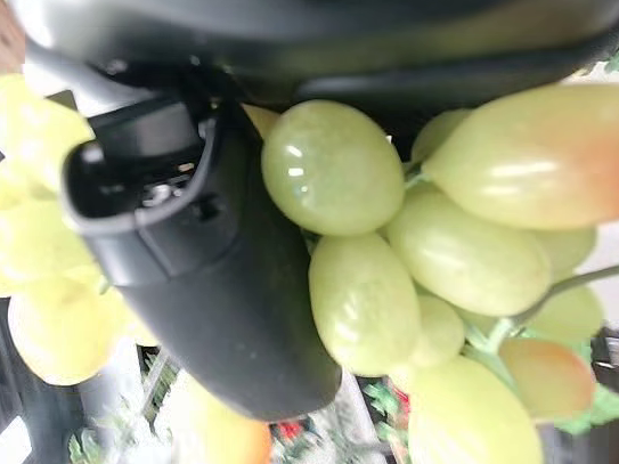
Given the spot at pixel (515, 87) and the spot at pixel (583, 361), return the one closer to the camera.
The spot at pixel (515, 87)

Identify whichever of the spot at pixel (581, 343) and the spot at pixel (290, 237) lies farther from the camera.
The spot at pixel (581, 343)

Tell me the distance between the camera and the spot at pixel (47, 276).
~0.077 m

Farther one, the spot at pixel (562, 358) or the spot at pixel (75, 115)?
The spot at pixel (562, 358)

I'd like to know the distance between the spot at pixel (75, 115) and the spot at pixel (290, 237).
~0.047 m

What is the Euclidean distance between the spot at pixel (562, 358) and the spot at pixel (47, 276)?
~0.131 m

